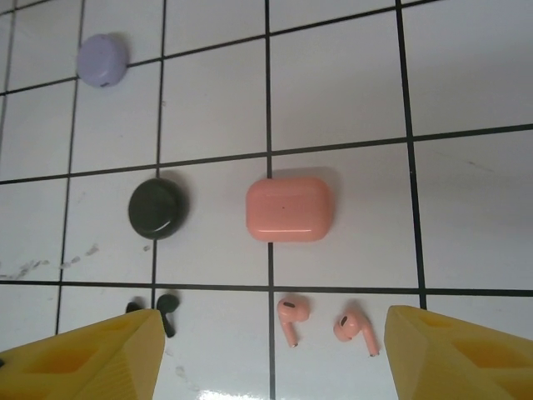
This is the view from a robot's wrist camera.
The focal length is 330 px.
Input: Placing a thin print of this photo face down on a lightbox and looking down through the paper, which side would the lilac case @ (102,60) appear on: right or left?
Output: right
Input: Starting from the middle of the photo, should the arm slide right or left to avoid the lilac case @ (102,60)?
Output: right
